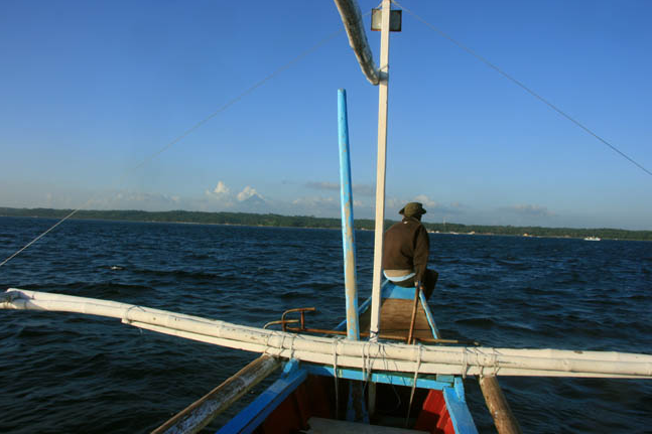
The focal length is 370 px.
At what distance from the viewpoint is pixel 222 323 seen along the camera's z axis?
395 centimetres

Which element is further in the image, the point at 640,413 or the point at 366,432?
the point at 640,413

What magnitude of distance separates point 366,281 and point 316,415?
17.3 metres

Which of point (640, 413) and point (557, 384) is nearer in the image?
point (640, 413)

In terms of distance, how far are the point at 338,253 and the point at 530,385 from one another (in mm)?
38471

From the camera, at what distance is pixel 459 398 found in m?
3.71

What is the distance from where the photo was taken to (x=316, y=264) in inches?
1207

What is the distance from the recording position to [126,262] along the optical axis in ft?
85.5

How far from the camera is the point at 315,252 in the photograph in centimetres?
4540

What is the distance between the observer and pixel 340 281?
21.0m

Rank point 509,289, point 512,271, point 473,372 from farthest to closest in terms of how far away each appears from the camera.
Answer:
point 512,271
point 509,289
point 473,372

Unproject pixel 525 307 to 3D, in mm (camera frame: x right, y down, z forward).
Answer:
(8519, 3883, 15543)

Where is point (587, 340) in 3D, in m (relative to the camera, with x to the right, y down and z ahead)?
(7.92, 3.77, 11.03)

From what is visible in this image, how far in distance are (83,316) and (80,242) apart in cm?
3949

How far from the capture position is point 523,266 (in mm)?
35182

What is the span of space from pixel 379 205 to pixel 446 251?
56.4 metres

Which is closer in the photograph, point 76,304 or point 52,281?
point 76,304

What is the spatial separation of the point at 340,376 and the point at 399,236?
3325 mm

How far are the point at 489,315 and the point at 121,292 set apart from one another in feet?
48.6

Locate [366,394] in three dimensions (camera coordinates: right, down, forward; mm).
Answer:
(550, 2418, 4962)

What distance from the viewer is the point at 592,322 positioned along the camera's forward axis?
13.1 meters

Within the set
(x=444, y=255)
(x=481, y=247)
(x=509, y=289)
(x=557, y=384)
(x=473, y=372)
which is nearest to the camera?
(x=473, y=372)

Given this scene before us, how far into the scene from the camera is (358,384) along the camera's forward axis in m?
4.60
